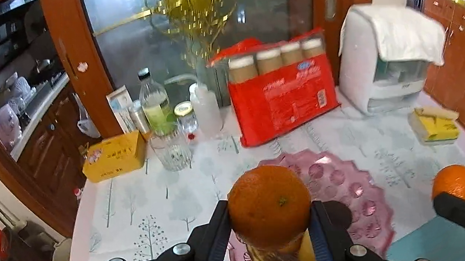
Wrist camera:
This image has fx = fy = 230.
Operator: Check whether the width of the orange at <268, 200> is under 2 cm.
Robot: Nope
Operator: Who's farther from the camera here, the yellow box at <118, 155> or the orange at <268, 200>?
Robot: The yellow box
